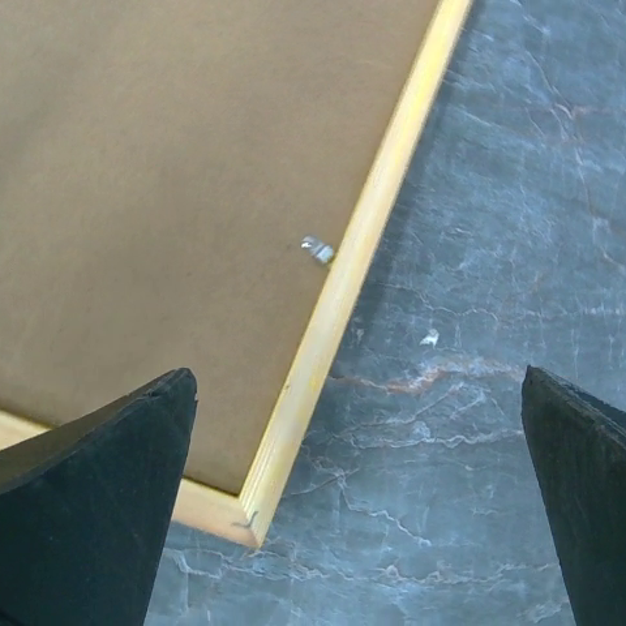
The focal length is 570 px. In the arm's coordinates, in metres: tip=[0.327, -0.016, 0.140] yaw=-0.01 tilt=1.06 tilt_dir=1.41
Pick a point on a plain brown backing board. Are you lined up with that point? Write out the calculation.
Plain brown backing board: at (85, 157)
Going straight down, the gripper lands at: (292, 389)
Offset right in the picture ≈ -0.099 m
Offset up in the picture ≈ 0.108 m
Picture right, in the arm's axes = (cos(yaw), sin(yaw)) = (cos(-0.01), sin(-0.01)) = (1.000, -0.010)
Picture up, in the arm's axes = (-sin(yaw), cos(yaw)) = (0.010, 1.000)
Move = offset right × picture right + offset up × picture up = -0.099 × (1.000, -0.010) + 0.108 × (0.010, 1.000) = (-0.098, 0.109) m
Goal = tip + move = (0.327, -0.016) + (-0.098, 0.109) = (0.229, 0.093) m
Length of the move = √((-0.098)² + 0.109²) = 0.147 m
Lined up (within 0.02 m)? 0.147 ≥ 0.02, so no
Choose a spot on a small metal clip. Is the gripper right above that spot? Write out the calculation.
Small metal clip: at (316, 247)
Going straight down, the gripper lands at: (292, 389)
Offset right in the picture ≈ 0.011 m
Offset up in the picture ≈ 0.071 m
Picture right, in the arm's axes = (cos(yaw), sin(yaw)) = (cos(-0.01), sin(-0.01)) = (1.000, -0.010)
Picture up, in the arm's axes = (-sin(yaw), cos(yaw)) = (0.010, 1.000)
Move = offset right × picture right + offset up × picture up = 0.011 × (1.000, -0.010) + 0.071 × (0.010, 1.000) = (0.012, 0.071) m
Goal = tip + move = (0.327, -0.016) + (0.012, 0.071) = (0.339, 0.055) m
Length of the move = √(0.012² + 0.071²) = 0.072 m
Lined up (within 0.02 m)? 0.072 ≥ 0.02, so no
